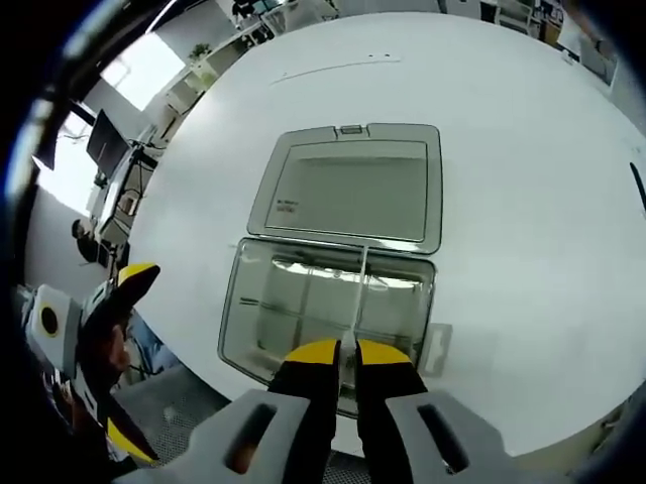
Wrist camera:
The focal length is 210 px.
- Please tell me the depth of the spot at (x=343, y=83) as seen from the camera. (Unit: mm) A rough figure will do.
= 285
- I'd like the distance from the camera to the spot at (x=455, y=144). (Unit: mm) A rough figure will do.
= 193
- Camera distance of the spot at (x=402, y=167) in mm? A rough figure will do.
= 183
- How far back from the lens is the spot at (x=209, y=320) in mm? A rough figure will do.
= 223
